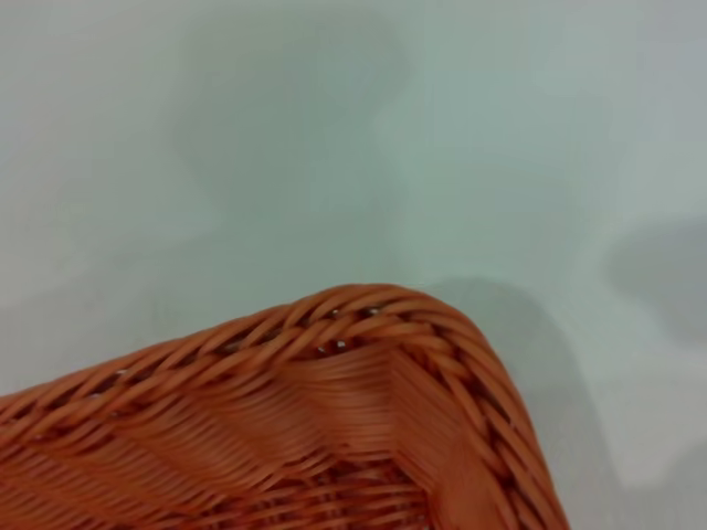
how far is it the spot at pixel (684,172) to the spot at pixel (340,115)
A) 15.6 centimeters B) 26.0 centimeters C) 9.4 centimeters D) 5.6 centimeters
A

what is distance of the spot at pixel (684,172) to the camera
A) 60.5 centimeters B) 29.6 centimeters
B

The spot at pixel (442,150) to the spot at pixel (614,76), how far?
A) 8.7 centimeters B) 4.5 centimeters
A

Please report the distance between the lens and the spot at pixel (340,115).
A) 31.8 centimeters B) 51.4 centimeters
A

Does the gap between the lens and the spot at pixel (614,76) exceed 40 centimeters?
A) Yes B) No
B

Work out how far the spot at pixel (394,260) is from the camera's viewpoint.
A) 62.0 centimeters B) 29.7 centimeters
B

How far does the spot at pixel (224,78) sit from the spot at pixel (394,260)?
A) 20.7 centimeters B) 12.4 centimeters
B

